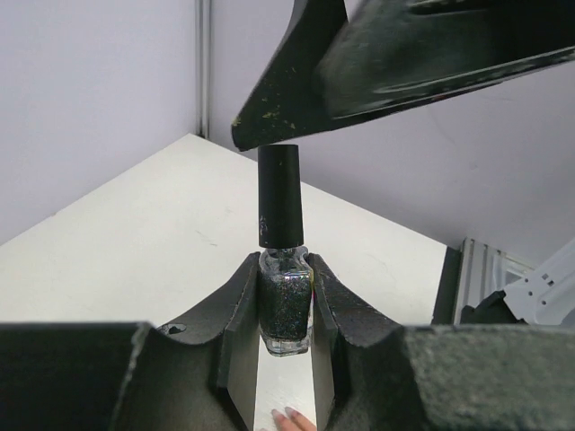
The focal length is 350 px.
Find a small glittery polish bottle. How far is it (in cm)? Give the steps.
Location: (286, 276)
Edge pixels: (284, 355), (286, 145)
Span in the image = √((286 - 284)² + (355 - 145)²) = 210 px
Physical span ≈ 7.6 cm
Depth = focal length × physical span / span in the image = 350 × 7.6 / 210 = 12.7 cm
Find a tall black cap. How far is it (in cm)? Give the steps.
Location: (278, 161)
Edge pixels: (280, 144), (281, 248)
Span in the image = √((281 - 280)² + (248 - 144)²) = 104 px
Physical span ≈ 3.7 cm
Depth = focal length × physical span / span in the image = 350 × 3.7 / 104 = 12.5 cm
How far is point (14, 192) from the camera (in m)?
0.571
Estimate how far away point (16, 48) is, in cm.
48.9
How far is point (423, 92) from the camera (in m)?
0.092
